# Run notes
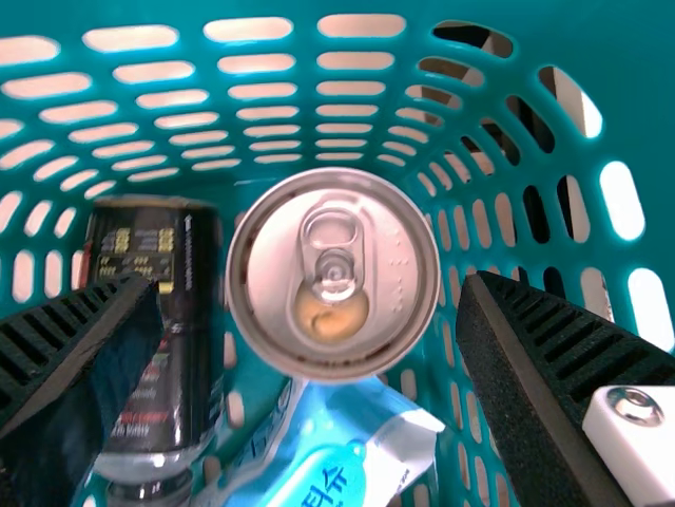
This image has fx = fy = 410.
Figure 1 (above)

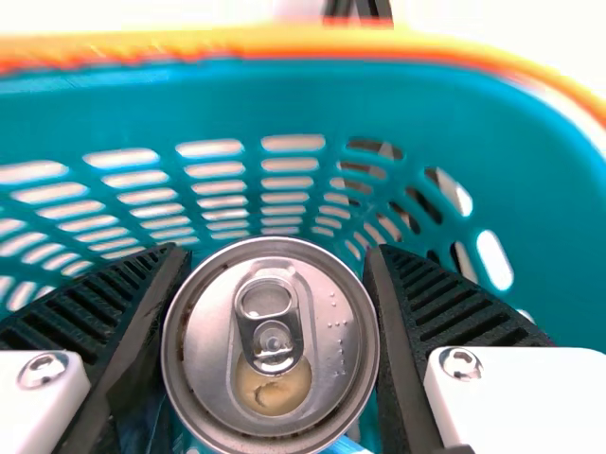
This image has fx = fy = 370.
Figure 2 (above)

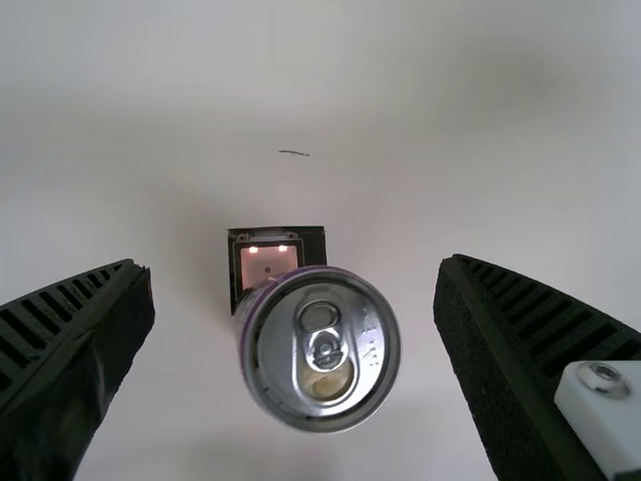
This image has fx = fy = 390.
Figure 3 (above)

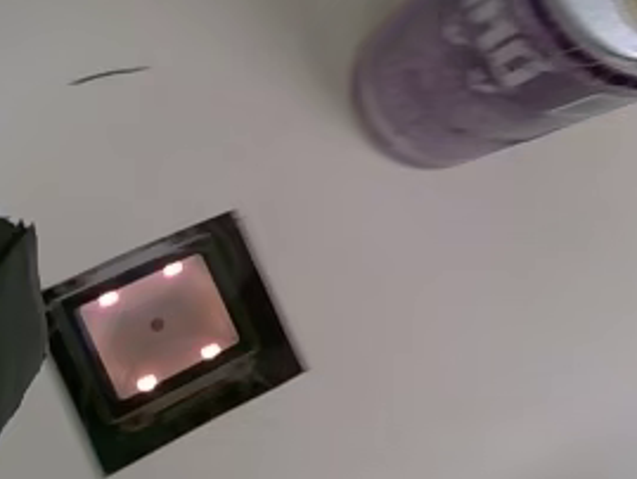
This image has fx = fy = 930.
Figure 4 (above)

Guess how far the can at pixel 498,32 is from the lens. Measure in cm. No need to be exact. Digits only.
21
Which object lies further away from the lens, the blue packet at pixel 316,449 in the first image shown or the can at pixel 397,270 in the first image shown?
blue packet
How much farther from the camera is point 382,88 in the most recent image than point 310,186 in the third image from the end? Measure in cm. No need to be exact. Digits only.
10
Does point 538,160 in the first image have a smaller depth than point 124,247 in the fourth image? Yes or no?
Yes
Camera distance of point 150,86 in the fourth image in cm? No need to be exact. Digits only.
31
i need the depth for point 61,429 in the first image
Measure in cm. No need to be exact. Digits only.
7
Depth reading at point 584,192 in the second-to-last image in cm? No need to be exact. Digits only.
36
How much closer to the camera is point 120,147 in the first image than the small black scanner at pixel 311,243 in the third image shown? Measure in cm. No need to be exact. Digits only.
11
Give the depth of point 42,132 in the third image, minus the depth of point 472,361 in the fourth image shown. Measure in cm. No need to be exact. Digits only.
-8
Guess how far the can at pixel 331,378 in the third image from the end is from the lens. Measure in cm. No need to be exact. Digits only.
10
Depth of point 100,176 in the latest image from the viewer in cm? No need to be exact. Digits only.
31
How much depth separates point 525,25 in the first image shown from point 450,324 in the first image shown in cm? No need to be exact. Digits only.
12
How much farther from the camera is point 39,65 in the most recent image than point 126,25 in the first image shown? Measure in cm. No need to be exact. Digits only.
19
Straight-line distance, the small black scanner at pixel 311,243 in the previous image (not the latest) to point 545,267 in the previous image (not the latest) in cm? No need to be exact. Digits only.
21
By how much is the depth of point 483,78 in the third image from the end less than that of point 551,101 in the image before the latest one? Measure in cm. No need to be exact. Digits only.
25
